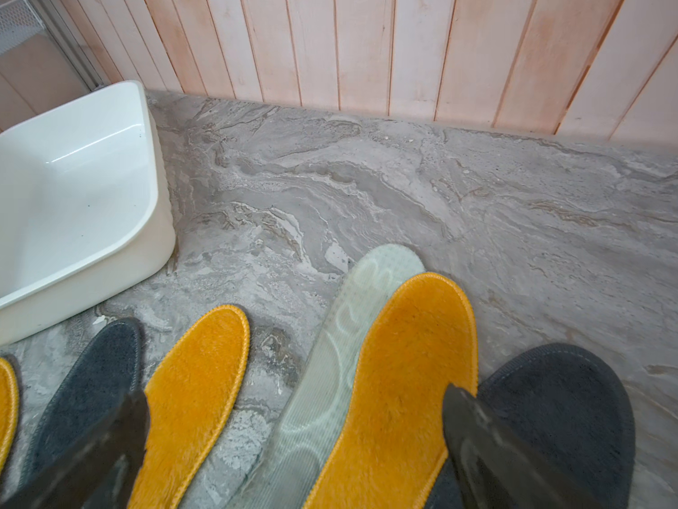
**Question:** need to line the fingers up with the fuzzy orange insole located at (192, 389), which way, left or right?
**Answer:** Left.

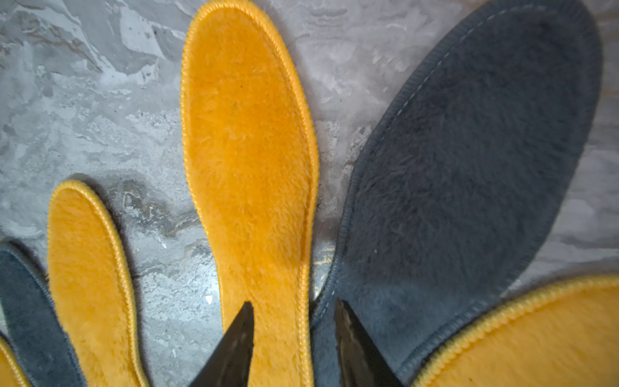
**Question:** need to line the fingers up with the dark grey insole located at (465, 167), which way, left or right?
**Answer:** Right.

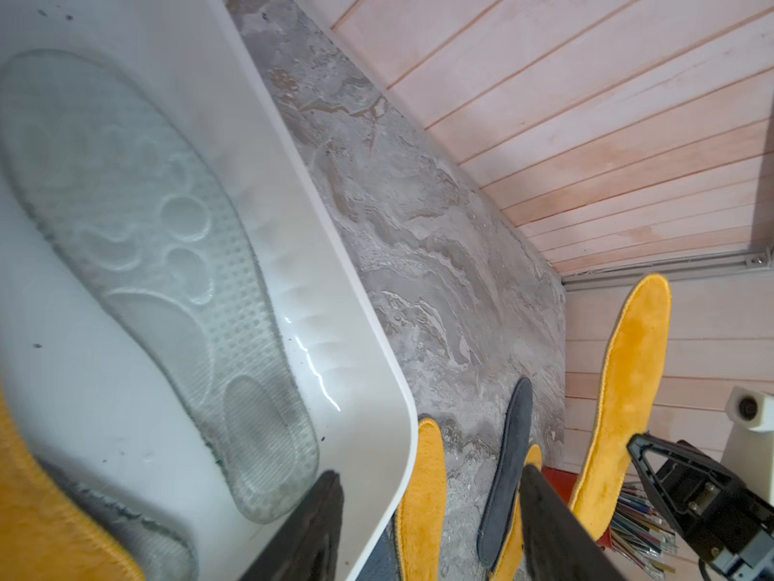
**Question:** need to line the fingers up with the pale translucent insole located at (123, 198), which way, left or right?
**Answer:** Left.

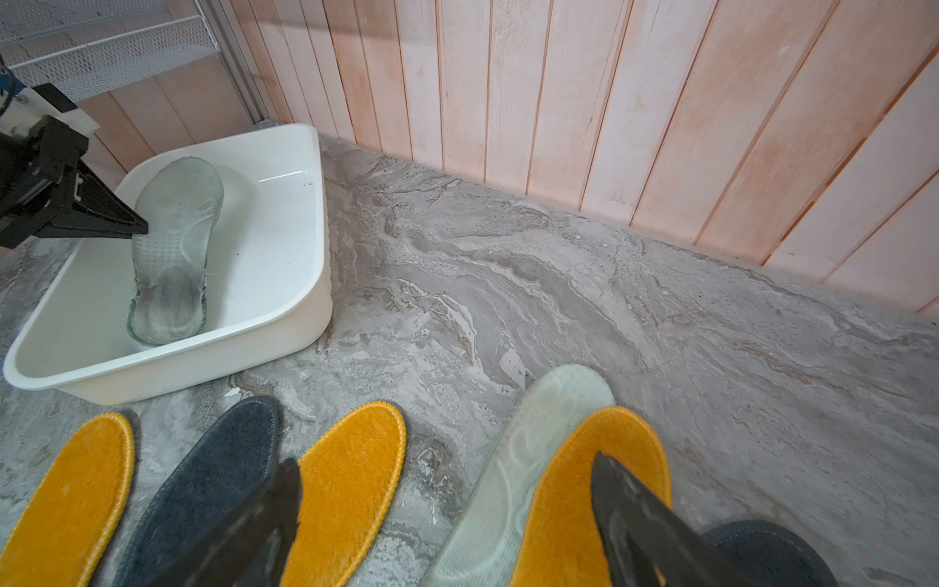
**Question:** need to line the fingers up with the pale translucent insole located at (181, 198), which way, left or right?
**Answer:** Left.

